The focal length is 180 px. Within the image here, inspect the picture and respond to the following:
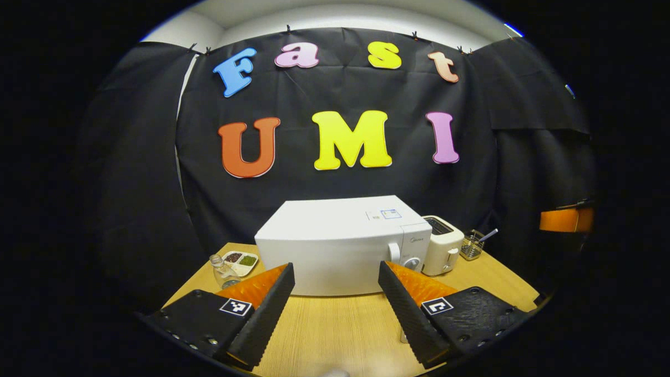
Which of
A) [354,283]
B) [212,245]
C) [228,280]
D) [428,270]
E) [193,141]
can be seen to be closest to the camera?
[228,280]

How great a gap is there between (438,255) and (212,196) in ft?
2.969

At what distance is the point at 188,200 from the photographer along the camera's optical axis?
2.100 feet

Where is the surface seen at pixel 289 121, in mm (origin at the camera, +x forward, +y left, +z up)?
(685, 194, 322)

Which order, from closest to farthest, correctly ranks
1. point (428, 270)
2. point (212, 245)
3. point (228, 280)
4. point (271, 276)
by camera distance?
point (271, 276) → point (228, 280) → point (428, 270) → point (212, 245)

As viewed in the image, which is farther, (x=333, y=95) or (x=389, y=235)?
(x=333, y=95)

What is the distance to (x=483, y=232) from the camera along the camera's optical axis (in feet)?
2.522

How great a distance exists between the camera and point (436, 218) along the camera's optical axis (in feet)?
1.714

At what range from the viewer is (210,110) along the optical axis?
615 millimetres

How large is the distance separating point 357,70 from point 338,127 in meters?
0.352

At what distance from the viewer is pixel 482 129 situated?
2.168 ft

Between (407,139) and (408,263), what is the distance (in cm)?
60.3

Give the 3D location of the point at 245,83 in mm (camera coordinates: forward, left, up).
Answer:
(618, 432, 565)

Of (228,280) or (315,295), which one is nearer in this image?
(228,280)

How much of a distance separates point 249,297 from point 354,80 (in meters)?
0.870

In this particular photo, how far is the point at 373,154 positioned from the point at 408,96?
1.238ft

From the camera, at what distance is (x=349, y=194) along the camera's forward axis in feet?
2.471

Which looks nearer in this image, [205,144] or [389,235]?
[389,235]

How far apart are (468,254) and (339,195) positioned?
589 millimetres

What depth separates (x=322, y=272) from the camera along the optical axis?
359 millimetres

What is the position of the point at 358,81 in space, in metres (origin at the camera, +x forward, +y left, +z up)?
(0.664, -0.102, 0.549)

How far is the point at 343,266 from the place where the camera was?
35.1 cm

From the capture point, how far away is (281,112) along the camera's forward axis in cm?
67.4
